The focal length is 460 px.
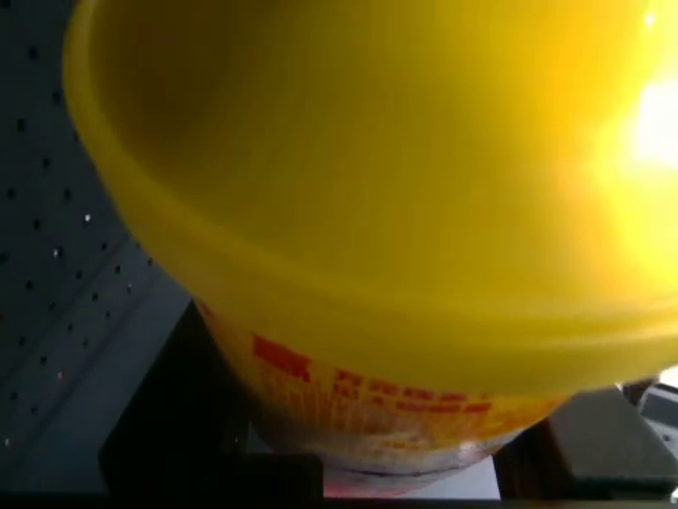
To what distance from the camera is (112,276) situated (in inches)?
12.82

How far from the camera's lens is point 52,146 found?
0.822 feet

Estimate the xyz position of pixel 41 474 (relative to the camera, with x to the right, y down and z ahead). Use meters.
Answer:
(-0.185, 0.137, 0.279)

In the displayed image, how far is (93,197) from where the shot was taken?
11.37 inches

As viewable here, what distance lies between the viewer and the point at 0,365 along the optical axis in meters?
0.260

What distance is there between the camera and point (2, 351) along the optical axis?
0.257m

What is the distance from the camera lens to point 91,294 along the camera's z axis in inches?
12.24

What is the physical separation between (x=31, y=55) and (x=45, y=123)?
3.3 cm

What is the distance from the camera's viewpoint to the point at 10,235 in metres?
0.243

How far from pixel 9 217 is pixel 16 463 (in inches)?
6.31

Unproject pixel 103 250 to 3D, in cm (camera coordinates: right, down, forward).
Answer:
(-16.0, -0.2, 31.1)

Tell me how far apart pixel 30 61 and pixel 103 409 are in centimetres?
21.6

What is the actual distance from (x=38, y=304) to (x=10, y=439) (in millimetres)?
87

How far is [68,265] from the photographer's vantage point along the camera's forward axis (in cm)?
28.6

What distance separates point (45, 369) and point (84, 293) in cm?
5.4

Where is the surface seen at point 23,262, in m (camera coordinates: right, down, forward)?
(-0.178, 0.004, 0.255)

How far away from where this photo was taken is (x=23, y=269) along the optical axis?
25.6 centimetres

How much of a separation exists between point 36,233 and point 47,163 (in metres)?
0.041
